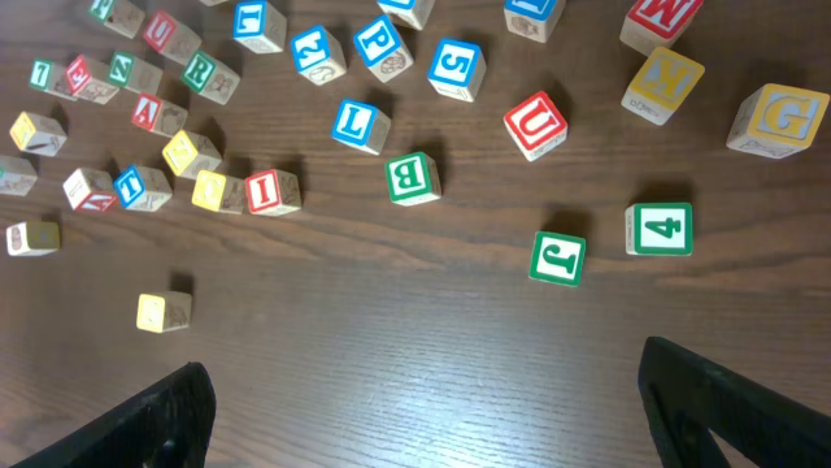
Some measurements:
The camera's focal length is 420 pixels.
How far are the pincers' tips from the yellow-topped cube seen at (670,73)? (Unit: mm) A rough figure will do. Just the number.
249
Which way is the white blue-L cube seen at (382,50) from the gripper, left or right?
left
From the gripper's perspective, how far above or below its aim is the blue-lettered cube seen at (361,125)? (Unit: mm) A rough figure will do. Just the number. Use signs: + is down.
-14
